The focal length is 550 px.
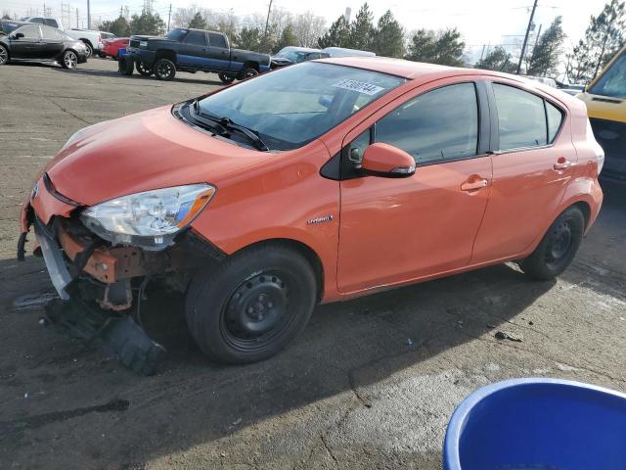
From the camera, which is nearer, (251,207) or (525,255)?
(251,207)

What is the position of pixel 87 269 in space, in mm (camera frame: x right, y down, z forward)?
(-1134, 175, 2762)

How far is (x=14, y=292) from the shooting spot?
3609 millimetres

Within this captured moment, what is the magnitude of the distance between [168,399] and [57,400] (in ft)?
1.73

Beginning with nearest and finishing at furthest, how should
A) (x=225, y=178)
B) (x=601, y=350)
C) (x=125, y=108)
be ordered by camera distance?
1. (x=225, y=178)
2. (x=601, y=350)
3. (x=125, y=108)

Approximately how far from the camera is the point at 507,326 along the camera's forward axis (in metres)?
3.99

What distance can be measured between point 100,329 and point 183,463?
2.86ft

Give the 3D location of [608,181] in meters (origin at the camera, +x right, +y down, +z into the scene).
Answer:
(4.15, -0.75, 7.71)

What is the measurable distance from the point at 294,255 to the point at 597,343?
94.3 inches

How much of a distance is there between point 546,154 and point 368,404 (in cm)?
244

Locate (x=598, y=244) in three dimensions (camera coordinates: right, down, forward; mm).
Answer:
(3231, 105, 6223)

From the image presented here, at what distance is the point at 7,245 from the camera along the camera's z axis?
14.1 feet

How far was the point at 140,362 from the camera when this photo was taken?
9.26ft

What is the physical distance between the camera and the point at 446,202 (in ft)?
11.6

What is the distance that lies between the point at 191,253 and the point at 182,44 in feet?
63.0

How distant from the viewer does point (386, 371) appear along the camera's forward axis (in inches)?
129

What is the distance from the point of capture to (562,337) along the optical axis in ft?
12.9

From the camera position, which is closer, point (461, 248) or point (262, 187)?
point (262, 187)

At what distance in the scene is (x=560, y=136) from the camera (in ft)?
14.3

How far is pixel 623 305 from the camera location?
4602mm

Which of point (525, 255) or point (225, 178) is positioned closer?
point (225, 178)

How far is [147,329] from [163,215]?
0.98 m

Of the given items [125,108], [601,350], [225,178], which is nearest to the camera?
[225,178]
